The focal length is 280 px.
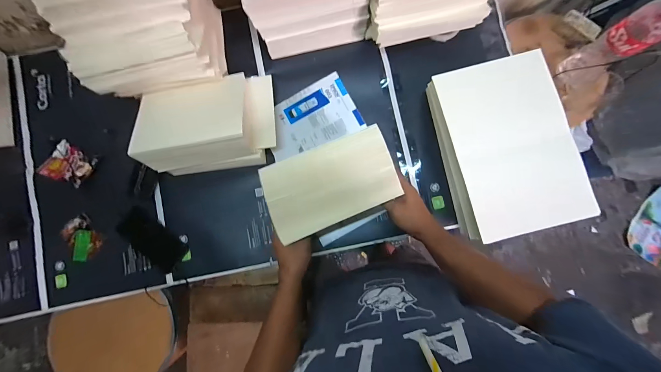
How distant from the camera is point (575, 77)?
0.836m

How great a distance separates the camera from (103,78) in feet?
1.742

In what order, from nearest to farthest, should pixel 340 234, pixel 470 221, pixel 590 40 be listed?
pixel 470 221
pixel 340 234
pixel 590 40

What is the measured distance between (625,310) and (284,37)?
6.225ft

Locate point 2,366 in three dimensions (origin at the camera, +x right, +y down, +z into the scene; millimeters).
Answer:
(-1669, 916, 1421)

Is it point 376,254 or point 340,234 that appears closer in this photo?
point 340,234

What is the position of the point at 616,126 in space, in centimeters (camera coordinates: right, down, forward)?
(90.3, -18.8, 88.4)

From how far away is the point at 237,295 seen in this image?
2.492ft

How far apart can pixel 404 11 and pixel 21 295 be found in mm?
1032

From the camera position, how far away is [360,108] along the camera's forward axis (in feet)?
2.099

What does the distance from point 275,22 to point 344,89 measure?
0.193 meters

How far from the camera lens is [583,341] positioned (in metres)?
0.339

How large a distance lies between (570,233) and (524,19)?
3.448ft

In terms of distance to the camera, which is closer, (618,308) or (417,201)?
(417,201)

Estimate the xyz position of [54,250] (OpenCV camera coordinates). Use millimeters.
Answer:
(-625, 146, 633)

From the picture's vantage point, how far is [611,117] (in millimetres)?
883

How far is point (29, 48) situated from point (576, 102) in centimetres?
148.5

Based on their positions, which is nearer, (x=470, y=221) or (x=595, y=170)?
(x=470, y=221)

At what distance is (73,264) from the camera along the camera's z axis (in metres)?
0.631

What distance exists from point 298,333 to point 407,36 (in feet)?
2.001

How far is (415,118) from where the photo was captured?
627mm

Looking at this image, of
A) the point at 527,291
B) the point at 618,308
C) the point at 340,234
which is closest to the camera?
the point at 527,291

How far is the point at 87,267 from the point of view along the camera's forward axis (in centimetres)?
63.3
